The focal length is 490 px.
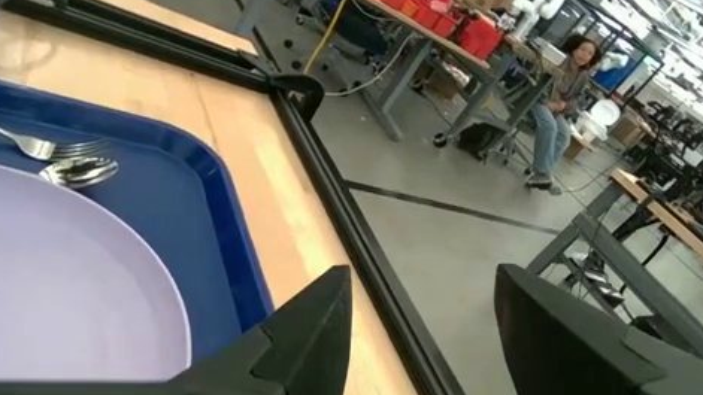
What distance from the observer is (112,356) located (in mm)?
287

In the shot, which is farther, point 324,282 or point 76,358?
point 76,358

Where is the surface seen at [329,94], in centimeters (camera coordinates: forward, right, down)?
(335.1, -15.1, -71.2)

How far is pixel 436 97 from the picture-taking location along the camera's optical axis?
4559mm

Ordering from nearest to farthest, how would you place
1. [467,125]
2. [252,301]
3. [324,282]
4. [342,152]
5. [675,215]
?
[324,282] → [252,301] → [675,215] → [342,152] → [467,125]

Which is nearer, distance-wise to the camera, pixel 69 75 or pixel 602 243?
pixel 69 75

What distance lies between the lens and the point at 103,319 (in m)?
0.301

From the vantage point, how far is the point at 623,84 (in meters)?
4.634

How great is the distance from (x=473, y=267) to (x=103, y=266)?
96.22 inches

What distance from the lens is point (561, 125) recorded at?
372.6cm

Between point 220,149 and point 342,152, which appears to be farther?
point 342,152

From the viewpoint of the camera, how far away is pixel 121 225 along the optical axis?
1.083 ft

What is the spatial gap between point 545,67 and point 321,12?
5.753 feet

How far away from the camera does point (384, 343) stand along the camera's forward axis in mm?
440

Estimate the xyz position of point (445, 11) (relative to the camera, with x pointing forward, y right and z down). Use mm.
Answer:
(2898, 573, -1133)

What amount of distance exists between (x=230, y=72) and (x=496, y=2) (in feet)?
10.456

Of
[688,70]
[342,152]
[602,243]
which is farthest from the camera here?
[688,70]

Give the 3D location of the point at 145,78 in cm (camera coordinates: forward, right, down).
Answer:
(56.7, -23.7, -13.8)

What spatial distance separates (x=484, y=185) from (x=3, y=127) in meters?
3.548

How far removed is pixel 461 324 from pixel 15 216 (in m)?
2.019

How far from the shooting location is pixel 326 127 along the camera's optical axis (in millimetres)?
2935

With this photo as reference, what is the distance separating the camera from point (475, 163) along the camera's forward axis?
3.976 metres

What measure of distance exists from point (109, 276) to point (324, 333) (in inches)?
11.36
